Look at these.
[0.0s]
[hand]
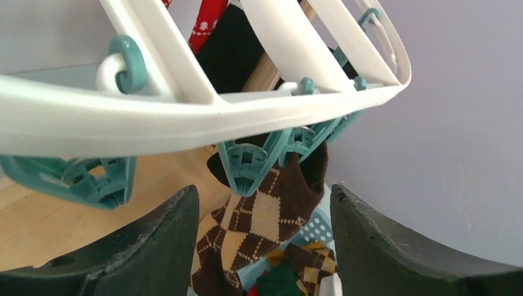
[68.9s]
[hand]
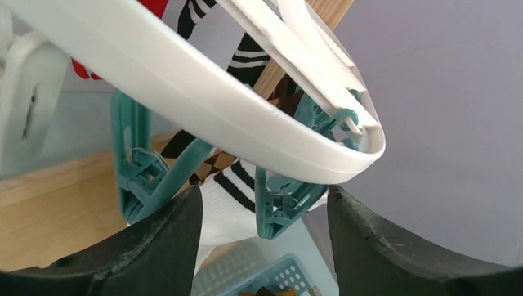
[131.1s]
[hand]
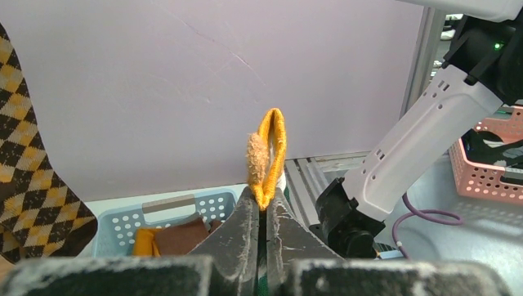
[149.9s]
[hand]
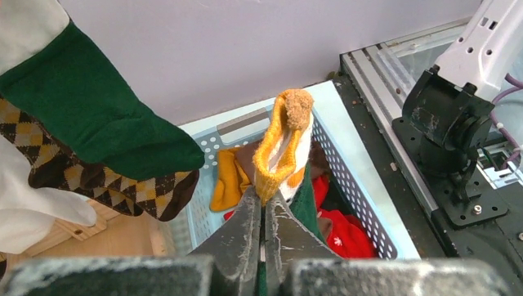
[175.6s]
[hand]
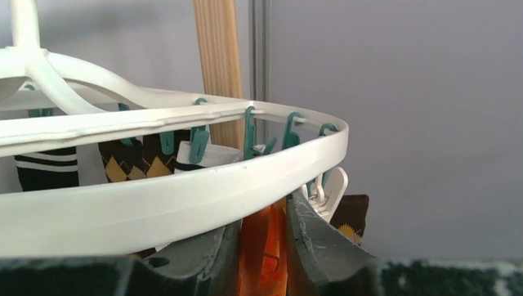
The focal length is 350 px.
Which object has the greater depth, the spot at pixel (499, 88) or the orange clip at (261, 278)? The spot at pixel (499, 88).
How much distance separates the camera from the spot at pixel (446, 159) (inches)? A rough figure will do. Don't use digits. Twenty inches.
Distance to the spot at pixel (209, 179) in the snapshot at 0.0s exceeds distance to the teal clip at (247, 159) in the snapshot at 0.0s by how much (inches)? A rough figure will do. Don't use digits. Eighteen inches.
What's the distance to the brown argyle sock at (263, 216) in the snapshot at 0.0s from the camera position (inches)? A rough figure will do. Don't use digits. Nine inches.
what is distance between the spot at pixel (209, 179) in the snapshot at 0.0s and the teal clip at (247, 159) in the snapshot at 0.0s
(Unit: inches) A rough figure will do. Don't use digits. Eighteen inches.
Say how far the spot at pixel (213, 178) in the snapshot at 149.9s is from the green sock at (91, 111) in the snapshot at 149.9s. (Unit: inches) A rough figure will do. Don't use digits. Thirteen inches.
